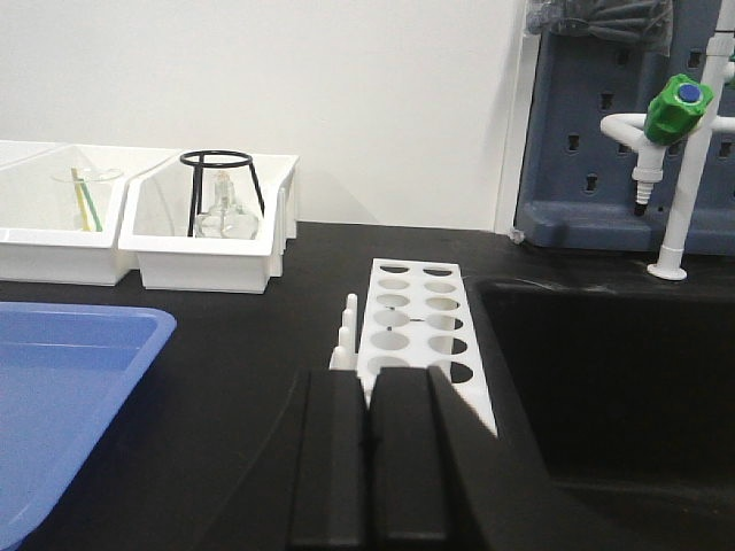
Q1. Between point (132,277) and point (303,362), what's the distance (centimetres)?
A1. 26.5 centimetres

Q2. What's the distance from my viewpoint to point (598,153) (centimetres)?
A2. 79.3 centimetres

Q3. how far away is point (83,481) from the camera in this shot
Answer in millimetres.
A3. 353 millimetres

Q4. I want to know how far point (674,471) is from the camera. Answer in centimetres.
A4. 73.1 centimetres

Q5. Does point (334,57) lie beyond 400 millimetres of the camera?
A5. Yep

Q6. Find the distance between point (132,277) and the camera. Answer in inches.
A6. 25.2 inches

